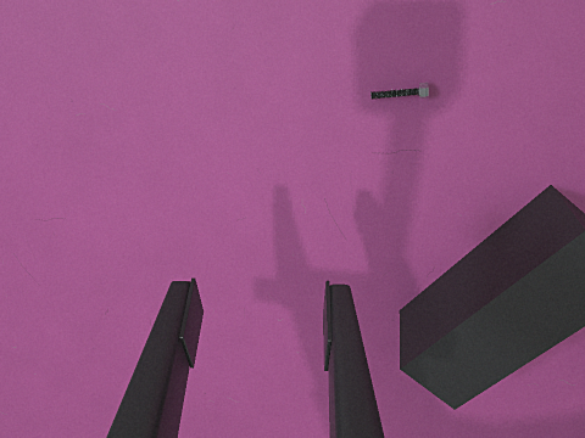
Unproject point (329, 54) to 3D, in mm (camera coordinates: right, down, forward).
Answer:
(17, -74, 211)

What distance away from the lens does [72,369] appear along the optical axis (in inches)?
13.45

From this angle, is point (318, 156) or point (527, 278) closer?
point (527, 278)

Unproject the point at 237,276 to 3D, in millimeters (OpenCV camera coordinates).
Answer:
(-32, 34, 276)

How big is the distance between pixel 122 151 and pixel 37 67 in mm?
58

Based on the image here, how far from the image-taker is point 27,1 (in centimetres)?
22.8

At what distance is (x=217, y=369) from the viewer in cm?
31.3

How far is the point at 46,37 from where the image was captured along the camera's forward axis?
234mm

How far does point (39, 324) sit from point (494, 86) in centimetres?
31.7

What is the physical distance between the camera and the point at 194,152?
246 millimetres

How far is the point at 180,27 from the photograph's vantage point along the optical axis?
21.9 cm

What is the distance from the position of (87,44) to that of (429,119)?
16.8cm

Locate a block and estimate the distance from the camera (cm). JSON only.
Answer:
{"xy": [513, 299], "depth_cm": 19.6}

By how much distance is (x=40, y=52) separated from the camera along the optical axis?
9.37 inches

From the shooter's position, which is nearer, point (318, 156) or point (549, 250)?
point (549, 250)

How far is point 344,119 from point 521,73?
0.254ft

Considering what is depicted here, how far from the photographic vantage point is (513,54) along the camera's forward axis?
19.7 centimetres

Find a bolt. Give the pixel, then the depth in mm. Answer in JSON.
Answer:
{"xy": [408, 93], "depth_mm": 207}
